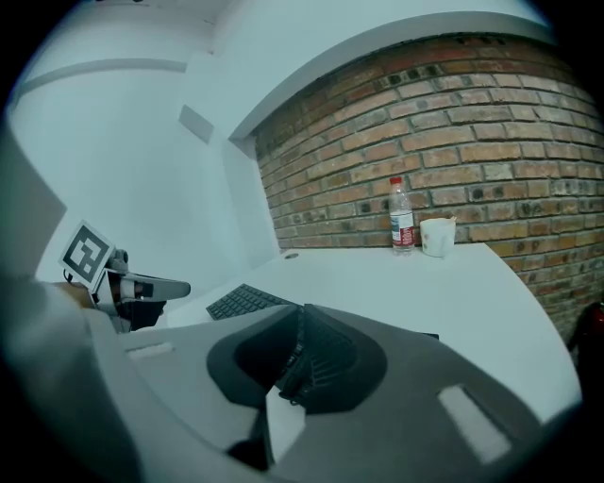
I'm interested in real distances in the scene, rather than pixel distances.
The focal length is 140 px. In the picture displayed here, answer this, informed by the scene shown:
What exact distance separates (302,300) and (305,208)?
41.7 centimetres

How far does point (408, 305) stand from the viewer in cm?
20.0

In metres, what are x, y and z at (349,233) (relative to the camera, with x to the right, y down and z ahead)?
(0.186, -0.015, 0.530)

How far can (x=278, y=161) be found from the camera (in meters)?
0.641

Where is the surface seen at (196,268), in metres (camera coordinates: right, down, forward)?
(-0.520, 0.154, 0.614)

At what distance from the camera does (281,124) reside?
567 mm

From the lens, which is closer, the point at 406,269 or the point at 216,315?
the point at 216,315

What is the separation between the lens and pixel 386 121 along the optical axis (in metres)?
0.336

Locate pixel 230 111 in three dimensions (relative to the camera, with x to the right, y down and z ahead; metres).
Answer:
(-0.336, -0.603, 0.511)

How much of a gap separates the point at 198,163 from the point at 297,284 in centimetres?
79.3

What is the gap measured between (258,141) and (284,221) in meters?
0.476

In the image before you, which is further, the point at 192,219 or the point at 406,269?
the point at 192,219

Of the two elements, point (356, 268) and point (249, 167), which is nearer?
point (356, 268)

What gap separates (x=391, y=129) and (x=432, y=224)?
31.2 cm

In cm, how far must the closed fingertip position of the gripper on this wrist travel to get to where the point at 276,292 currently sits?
27.8

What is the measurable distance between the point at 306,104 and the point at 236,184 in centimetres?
48.7

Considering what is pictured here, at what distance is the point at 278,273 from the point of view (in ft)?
1.603

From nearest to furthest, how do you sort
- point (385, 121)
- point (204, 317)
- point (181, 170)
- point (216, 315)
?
point (216, 315)
point (204, 317)
point (385, 121)
point (181, 170)

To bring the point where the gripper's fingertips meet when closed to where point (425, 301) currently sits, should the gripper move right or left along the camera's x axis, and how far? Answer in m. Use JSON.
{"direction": "right", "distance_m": 0.222}

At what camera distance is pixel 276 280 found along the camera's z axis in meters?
0.433

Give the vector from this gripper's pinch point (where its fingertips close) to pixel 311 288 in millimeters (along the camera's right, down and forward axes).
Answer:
(34, 74, 239)

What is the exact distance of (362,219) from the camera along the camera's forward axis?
1.589ft

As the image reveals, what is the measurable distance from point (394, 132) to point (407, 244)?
0.344 metres

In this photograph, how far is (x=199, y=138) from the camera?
0.612 m

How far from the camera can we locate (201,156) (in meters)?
0.631

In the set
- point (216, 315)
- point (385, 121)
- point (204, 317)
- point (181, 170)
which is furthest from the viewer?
point (181, 170)

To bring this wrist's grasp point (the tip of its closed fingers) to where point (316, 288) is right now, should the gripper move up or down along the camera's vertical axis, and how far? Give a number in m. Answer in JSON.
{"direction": "down", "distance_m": 0.072}
